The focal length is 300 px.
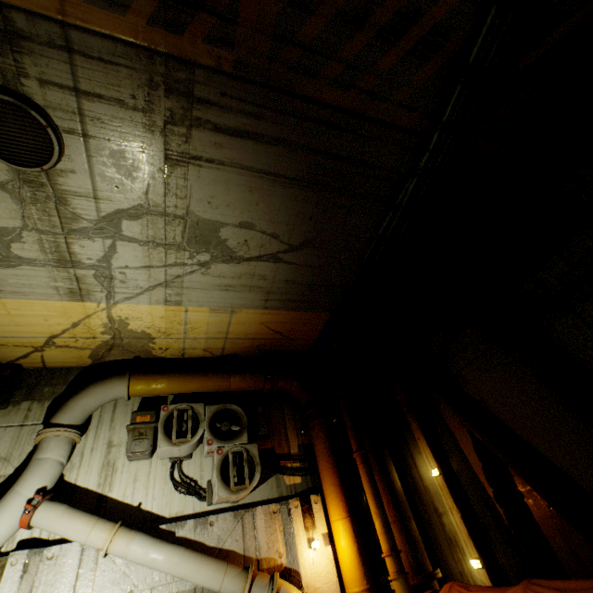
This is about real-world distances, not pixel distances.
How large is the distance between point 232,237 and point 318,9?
289 centimetres

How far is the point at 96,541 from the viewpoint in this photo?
4.30 meters

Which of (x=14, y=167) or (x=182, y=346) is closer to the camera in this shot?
(x=14, y=167)

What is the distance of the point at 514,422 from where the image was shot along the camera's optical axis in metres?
4.56

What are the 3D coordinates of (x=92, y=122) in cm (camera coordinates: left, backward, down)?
(225, -326, -191)

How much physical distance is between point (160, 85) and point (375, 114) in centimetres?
253

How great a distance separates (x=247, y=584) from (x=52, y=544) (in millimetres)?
3058

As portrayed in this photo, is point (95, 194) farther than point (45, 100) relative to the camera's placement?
Yes

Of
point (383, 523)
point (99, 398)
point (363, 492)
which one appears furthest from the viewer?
point (363, 492)

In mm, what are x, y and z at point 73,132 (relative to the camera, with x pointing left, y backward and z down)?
(2470, -3287, -1823)

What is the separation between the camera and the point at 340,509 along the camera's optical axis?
17.9 feet

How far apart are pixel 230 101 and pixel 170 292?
10.7 ft

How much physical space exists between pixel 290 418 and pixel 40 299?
5.40 meters

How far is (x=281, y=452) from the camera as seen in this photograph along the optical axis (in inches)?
253

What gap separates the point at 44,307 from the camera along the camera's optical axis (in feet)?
16.4

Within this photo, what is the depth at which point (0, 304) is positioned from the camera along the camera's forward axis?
478 centimetres

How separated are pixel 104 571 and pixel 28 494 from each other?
1.58 meters

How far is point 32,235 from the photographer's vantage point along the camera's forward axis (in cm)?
405

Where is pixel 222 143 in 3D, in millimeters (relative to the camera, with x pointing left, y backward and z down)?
(913, -3676, -1901)

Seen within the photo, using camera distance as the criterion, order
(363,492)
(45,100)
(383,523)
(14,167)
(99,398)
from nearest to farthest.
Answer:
(45,100)
(14,167)
(383,523)
(99,398)
(363,492)

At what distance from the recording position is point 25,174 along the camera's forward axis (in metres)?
3.50

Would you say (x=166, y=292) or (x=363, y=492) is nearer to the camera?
(x=166, y=292)

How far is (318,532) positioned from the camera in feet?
17.3
